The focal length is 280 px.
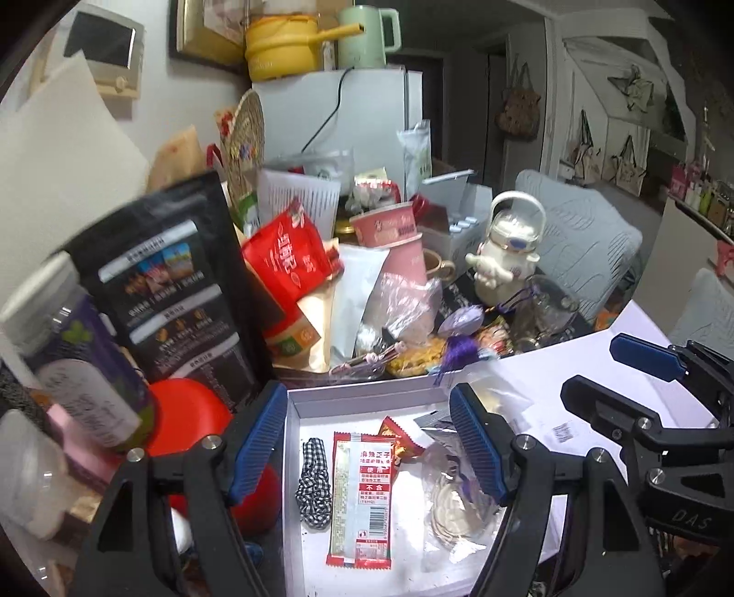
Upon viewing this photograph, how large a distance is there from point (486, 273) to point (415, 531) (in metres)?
0.365

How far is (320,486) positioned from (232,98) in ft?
3.253

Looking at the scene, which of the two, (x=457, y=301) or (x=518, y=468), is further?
(x=457, y=301)

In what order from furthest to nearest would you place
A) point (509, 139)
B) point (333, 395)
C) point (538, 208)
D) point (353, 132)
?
point (509, 139)
point (353, 132)
point (538, 208)
point (333, 395)

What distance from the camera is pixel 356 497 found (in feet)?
0.702

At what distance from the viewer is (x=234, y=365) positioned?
235 mm

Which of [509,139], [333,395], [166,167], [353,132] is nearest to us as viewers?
[166,167]

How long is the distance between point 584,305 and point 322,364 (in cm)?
52.8

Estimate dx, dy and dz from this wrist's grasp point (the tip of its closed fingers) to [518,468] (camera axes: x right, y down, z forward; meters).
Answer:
(0.046, 0.012, -0.065)

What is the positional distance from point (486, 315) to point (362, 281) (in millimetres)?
220

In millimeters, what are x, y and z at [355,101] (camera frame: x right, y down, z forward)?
(-28, -610, 658)

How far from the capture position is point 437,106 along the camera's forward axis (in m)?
2.851

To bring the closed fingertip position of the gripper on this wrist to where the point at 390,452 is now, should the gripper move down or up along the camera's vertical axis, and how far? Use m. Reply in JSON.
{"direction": "down", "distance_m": 0.098}

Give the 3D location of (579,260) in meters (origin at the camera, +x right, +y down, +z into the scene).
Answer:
(0.474, -0.110, 0.484)

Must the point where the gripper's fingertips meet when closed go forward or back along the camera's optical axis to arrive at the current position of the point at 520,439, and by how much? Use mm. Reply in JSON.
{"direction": "back", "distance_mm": 57}

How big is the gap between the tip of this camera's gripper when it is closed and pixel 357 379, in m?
0.172

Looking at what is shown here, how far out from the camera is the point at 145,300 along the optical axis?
0.164m

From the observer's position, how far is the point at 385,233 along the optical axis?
0.329m

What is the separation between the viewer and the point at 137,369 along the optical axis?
165mm

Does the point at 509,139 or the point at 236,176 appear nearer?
the point at 236,176

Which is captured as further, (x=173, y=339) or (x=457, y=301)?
(x=457, y=301)

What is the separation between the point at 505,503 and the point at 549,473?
0.59 inches

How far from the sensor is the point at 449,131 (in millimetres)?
2984

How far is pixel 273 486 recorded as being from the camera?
0.702ft

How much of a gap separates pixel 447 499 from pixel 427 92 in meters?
3.936

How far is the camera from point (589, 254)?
0.454 metres

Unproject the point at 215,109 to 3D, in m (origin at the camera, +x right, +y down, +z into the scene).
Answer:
(-0.402, -0.537, 0.533)
